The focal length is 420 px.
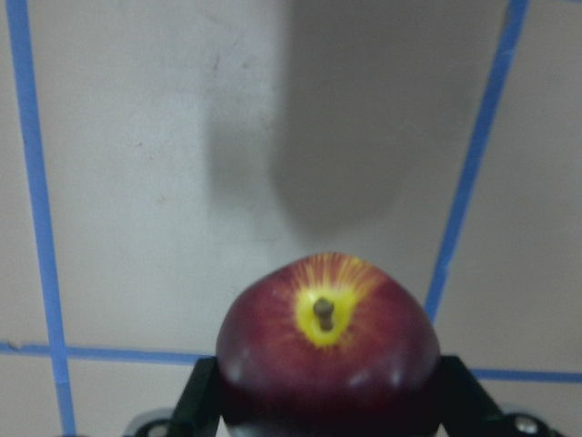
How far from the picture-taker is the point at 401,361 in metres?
0.127

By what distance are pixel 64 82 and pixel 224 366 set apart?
16.7 centimetres

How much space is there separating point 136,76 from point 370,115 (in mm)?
122

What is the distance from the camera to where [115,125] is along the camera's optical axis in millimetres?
222

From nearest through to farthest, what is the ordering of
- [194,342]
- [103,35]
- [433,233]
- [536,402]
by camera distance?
[103,35], [433,233], [194,342], [536,402]

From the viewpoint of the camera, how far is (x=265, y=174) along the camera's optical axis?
0.236 meters

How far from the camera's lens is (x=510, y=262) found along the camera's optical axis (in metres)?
0.266

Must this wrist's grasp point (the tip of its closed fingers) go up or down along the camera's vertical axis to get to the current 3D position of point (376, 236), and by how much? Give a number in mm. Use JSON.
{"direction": "up", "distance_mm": 48}

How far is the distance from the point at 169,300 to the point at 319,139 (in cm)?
13.6

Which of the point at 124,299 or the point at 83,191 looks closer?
the point at 83,191

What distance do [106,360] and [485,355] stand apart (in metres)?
0.257

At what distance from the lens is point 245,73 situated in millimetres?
215

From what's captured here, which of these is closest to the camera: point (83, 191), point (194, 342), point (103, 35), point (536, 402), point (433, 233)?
point (103, 35)

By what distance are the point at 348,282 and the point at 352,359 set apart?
0.088ft

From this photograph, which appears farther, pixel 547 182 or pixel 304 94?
pixel 547 182

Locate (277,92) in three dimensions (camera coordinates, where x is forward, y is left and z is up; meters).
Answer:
(0.219, 0.008, 0.066)

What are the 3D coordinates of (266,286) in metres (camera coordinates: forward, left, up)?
(0.148, 0.009, -0.023)

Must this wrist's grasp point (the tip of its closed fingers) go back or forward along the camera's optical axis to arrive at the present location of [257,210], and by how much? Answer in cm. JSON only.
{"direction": "forward", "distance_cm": 8.4}

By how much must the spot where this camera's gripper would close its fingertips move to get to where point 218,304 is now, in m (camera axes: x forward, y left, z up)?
(0.107, 0.060, 0.004)

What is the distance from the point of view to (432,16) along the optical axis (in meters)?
0.209

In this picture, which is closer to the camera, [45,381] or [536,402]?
[45,381]

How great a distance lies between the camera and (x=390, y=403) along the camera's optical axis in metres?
0.123

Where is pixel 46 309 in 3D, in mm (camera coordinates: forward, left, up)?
(262, 153, -55)

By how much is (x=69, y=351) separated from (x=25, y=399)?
0.054 m

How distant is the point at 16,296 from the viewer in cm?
25.7

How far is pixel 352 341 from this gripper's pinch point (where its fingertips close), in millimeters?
38

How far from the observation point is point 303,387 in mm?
123
